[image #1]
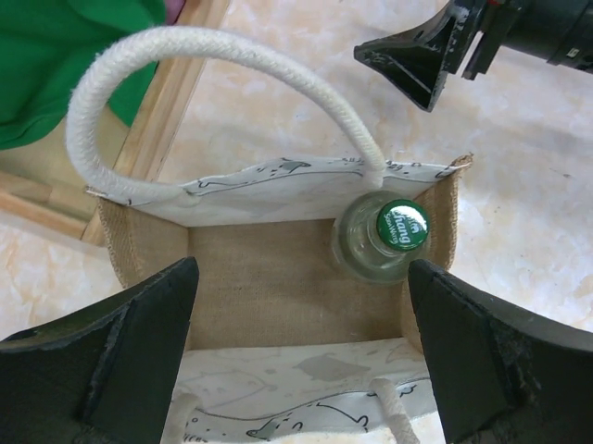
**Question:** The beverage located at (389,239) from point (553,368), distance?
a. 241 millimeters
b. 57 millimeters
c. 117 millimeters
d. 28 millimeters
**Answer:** c.

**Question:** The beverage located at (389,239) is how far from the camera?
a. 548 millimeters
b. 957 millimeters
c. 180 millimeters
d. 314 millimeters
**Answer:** c.

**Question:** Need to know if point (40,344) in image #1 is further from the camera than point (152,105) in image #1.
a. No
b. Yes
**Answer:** a.

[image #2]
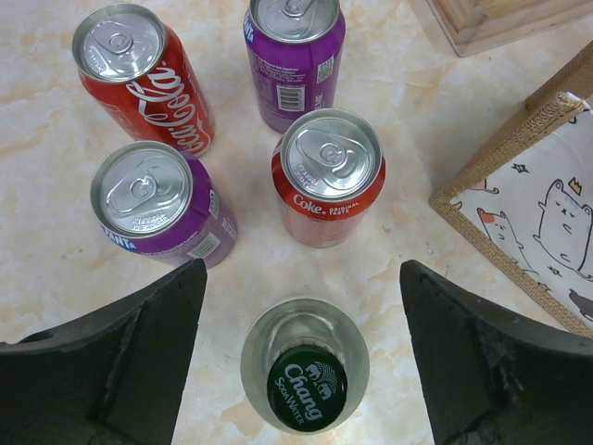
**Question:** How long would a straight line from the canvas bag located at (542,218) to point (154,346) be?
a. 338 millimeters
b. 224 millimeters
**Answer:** b.

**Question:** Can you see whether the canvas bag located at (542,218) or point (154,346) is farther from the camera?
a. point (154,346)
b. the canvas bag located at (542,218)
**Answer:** b.

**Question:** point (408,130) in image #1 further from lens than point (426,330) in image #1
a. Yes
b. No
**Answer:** a.

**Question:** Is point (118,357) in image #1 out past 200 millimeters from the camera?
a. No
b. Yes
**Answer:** a.

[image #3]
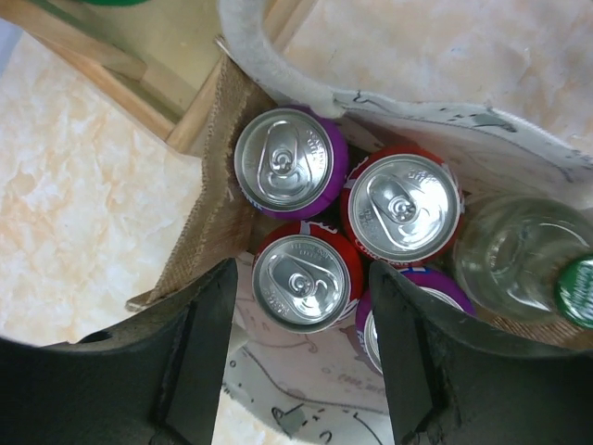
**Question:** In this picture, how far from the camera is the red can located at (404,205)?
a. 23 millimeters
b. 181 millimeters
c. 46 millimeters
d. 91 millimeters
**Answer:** b.

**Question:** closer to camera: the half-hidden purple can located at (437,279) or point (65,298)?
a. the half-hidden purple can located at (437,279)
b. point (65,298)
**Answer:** a.

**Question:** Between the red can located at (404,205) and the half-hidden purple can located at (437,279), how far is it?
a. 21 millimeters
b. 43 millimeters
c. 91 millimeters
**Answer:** b.

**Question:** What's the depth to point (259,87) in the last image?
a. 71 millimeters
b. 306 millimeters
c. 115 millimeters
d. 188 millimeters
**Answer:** d.

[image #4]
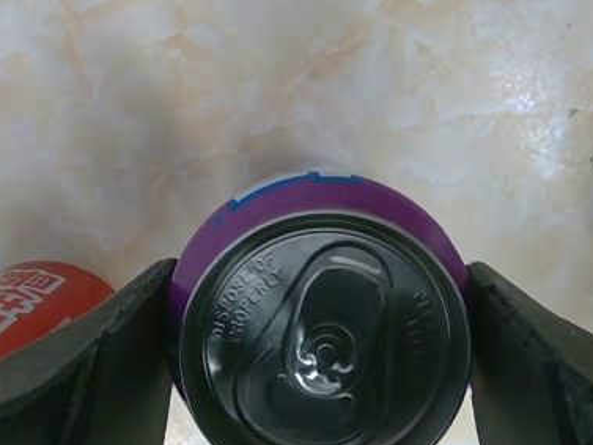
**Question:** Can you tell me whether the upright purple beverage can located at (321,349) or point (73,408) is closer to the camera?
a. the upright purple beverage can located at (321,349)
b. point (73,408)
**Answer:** b.

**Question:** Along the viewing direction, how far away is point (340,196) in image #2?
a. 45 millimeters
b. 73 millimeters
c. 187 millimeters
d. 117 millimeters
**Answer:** c.

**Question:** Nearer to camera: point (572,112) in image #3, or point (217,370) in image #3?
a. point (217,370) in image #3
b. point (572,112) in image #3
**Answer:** a.

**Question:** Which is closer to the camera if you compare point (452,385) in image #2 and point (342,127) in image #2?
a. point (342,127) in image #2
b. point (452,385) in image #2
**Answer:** b.

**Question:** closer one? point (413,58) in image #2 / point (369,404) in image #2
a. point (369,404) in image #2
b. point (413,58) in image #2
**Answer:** a.

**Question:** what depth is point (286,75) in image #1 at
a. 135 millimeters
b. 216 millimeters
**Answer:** a.

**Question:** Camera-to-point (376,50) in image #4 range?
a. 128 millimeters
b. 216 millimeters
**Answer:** b.

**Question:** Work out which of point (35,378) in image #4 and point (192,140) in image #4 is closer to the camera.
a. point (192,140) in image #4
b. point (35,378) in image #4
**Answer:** b.

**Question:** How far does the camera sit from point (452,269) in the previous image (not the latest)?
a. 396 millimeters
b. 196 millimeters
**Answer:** b.

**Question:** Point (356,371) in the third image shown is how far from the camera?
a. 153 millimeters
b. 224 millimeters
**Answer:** b.

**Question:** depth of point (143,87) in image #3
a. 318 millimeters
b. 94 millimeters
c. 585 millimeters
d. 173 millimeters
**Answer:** a.

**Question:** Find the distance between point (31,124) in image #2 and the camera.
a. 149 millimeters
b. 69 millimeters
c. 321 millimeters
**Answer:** c.

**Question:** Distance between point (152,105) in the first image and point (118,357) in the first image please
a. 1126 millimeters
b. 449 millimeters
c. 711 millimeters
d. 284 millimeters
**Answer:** d.

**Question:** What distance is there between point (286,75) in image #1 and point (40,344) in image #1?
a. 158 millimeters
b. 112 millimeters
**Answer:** b.

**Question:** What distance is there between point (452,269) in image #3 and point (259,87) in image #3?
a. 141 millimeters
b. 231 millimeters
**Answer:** a.

